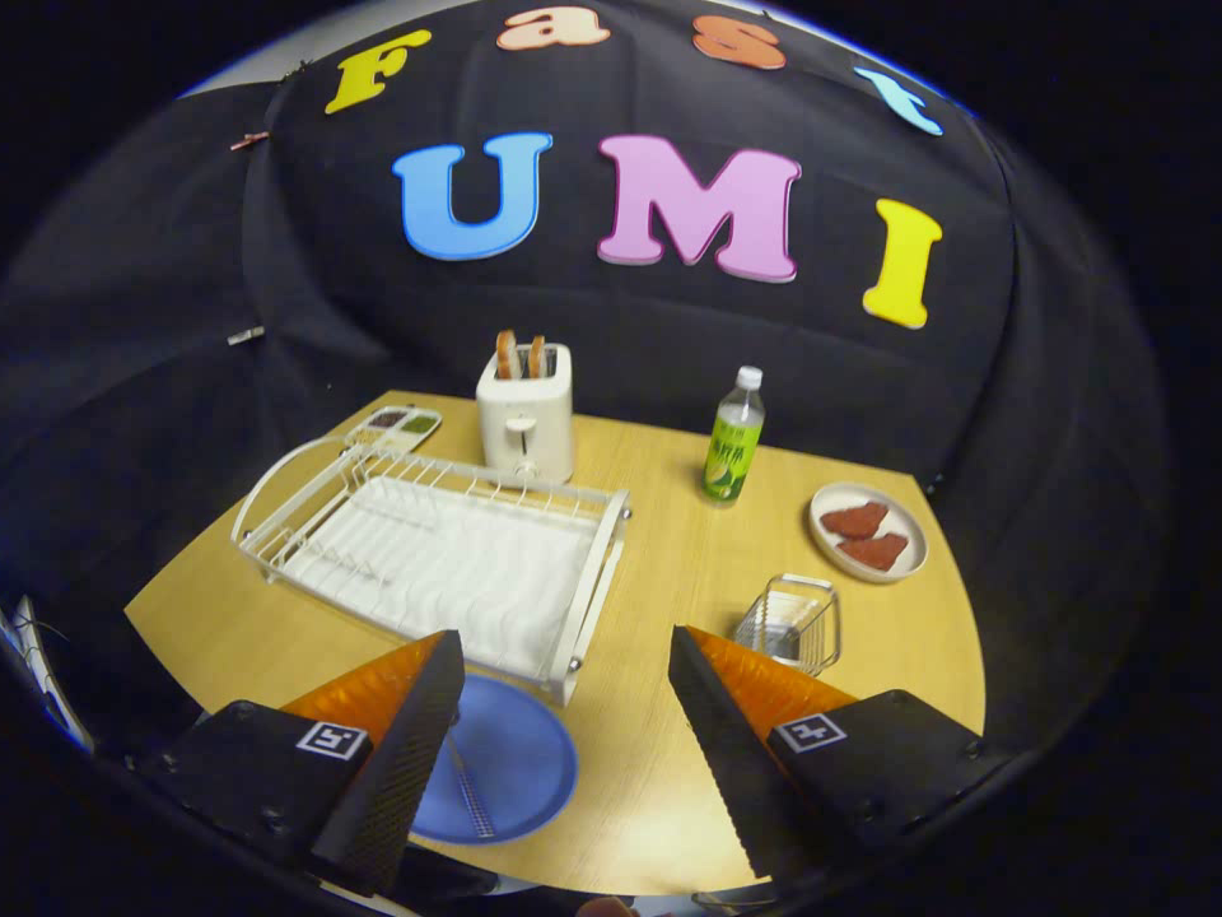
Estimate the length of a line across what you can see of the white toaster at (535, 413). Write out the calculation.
Real span: about 11.3 cm
Endpoints: (480, 414), (571, 413)
Span in pixels = sqrt((571 - 480)^2 + (414 - 413)^2) = 91 px
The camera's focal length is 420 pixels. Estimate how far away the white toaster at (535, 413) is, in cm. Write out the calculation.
Distance = focal length * real span / span in pixels = 420 * 11.3 / 91 = 52.2 cm
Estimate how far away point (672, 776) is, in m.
0.25
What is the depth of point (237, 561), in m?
0.43
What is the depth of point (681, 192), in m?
0.52
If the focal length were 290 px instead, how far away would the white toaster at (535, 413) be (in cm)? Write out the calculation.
Distance = focal length * real span / span in pixels = 290 * 11.3 / 91 = 36.0 cm
